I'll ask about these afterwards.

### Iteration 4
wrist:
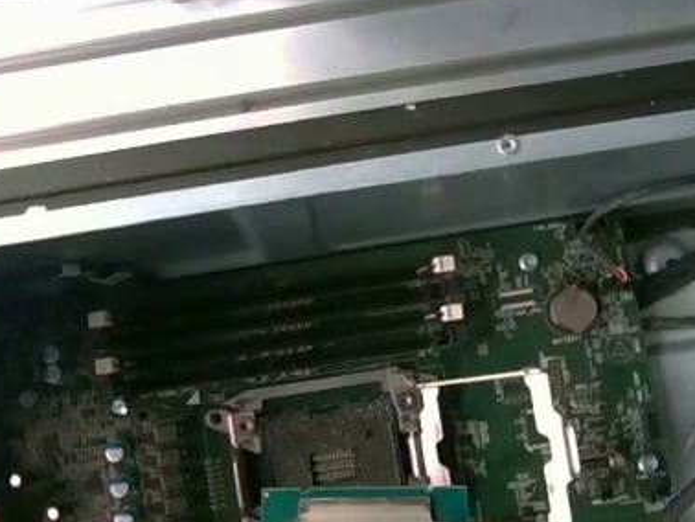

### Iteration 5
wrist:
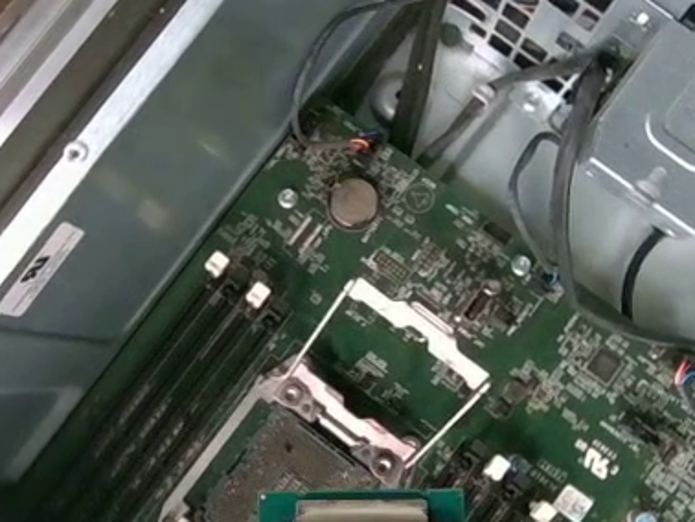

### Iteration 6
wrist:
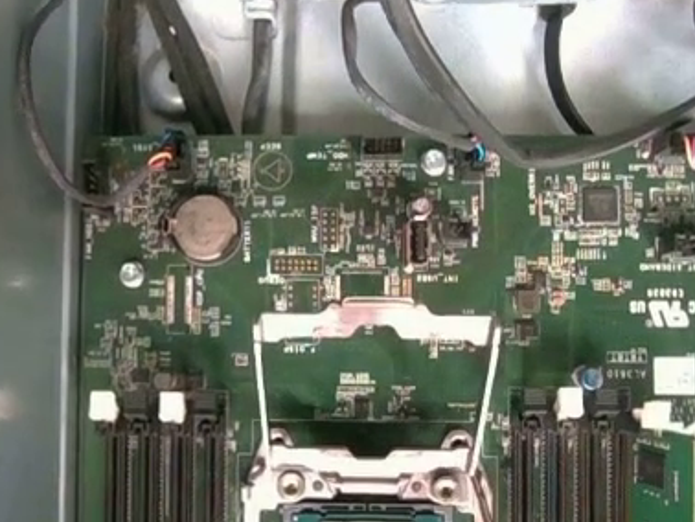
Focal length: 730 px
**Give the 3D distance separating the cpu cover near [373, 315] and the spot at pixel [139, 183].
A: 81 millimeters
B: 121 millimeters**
A

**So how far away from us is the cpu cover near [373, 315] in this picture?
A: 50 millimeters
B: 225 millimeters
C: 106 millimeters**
B

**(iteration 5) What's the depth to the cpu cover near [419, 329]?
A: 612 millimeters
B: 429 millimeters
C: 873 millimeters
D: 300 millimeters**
D

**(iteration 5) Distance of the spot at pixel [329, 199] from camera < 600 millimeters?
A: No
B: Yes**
B

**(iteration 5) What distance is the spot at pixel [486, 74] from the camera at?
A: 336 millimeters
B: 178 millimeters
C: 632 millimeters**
A

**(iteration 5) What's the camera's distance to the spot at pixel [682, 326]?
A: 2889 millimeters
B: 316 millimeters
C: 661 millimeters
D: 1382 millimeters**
B

